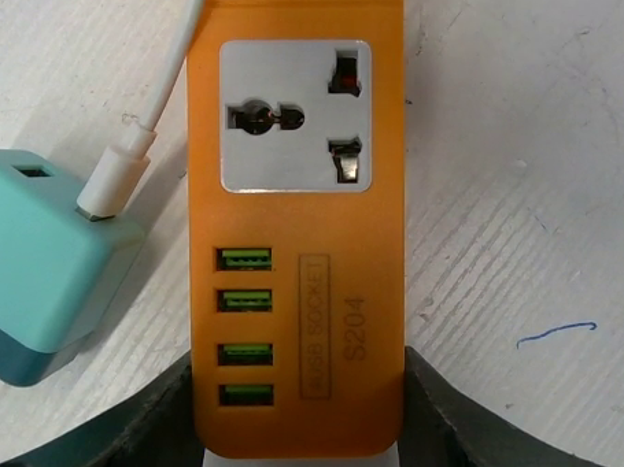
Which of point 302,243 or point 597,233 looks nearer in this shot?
point 302,243

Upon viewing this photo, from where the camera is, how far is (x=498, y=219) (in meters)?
0.15

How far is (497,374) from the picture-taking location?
14.9 cm

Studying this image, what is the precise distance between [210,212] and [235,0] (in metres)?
0.05

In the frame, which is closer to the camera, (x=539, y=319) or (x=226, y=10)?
(x=226, y=10)

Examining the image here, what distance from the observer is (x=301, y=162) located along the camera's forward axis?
0.393 ft

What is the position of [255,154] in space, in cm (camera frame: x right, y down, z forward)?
(-1.2, -1.7, 12.0)

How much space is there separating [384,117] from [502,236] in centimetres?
5.5

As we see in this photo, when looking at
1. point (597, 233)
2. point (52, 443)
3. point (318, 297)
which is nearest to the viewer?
point (52, 443)

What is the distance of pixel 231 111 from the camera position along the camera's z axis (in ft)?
0.40

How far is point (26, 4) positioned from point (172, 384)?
0.11 metres

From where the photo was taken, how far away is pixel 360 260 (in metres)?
0.12

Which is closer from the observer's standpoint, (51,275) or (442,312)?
(51,275)

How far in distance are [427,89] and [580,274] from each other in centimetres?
6.8

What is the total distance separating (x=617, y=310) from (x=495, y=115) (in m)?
0.07

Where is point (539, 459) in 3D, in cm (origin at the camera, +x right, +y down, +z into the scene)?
(3.1, 3.1, 7.0)

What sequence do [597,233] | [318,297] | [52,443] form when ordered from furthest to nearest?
[597,233]
[318,297]
[52,443]

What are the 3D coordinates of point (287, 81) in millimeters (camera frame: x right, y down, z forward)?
(-5, -33, 120)

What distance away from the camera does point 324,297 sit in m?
0.12

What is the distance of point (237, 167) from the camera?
0.12 meters

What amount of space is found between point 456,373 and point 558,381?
1.19 inches

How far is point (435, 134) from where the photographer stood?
5.91 inches

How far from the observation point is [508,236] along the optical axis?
0.490ft
